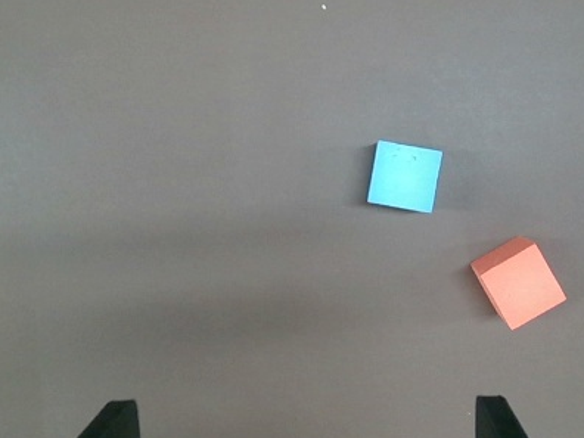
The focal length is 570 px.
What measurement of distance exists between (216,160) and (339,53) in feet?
0.552

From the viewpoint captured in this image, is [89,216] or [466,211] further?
[89,216]

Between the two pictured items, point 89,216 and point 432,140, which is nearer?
point 432,140

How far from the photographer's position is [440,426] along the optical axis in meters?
0.605

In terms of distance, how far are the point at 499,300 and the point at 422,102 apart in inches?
8.31

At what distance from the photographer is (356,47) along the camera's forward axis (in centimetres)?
57.5

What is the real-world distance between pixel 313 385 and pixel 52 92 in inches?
16.27

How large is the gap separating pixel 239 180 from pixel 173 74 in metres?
0.129

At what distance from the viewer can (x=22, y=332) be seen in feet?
2.114

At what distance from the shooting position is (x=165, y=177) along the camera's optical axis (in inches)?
24.02

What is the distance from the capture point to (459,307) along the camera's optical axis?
23.21 inches

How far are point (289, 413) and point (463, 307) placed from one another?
0.715 ft

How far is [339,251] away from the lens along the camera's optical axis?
598 millimetres

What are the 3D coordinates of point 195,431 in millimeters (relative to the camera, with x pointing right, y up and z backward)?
(-103, -229, -634)

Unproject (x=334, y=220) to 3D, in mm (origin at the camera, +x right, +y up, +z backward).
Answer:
(45, -1, -595)

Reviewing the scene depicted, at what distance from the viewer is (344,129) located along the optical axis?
58.4 centimetres

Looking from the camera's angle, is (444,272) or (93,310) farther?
(93,310)

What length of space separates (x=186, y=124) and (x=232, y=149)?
5.4 centimetres

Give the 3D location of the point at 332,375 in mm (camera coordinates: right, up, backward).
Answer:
(44, -166, -612)

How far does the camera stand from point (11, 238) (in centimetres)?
63.5

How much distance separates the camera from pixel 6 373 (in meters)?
0.651
